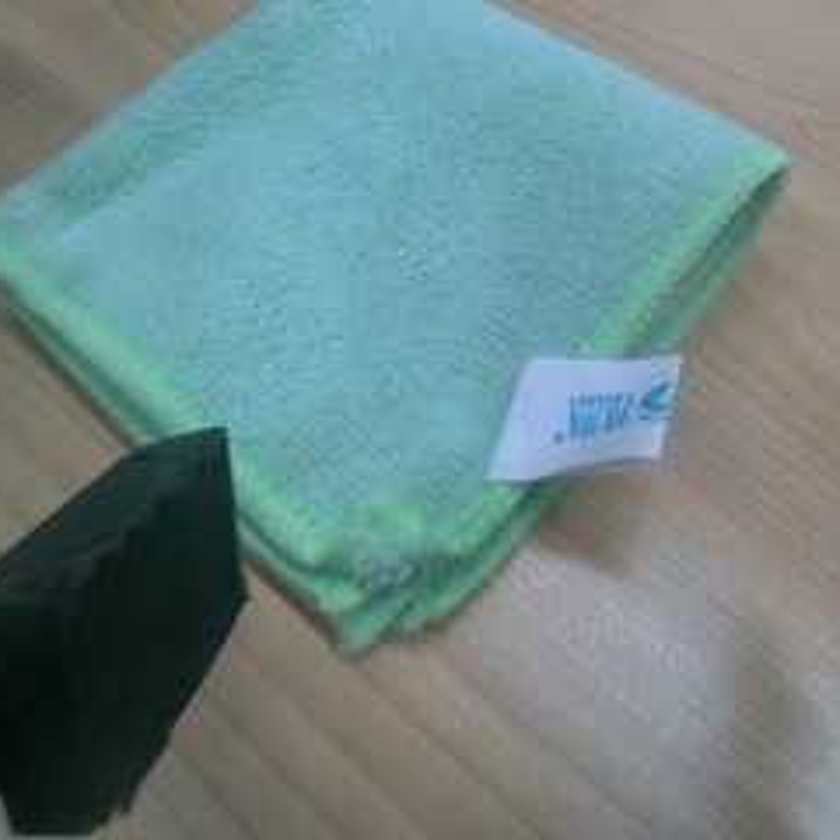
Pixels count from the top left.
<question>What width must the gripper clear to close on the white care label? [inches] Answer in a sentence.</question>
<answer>It measures about 0.7 inches.</answer>
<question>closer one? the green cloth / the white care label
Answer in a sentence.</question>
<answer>The white care label is the nearer one.</answer>
